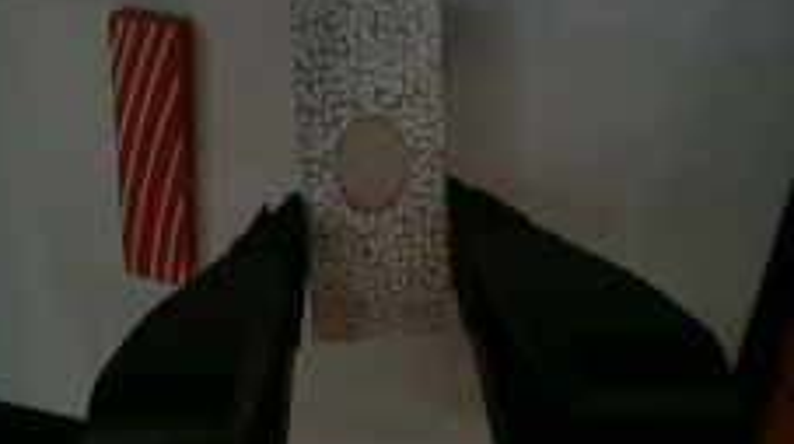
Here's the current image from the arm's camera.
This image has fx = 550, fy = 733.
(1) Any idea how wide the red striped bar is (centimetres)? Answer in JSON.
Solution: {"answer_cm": 2.8}
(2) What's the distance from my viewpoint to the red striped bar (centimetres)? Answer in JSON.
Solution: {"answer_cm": 19.6}
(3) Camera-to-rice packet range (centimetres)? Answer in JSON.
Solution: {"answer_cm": 13.2}
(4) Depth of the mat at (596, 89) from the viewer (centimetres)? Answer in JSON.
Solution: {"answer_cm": 17.1}
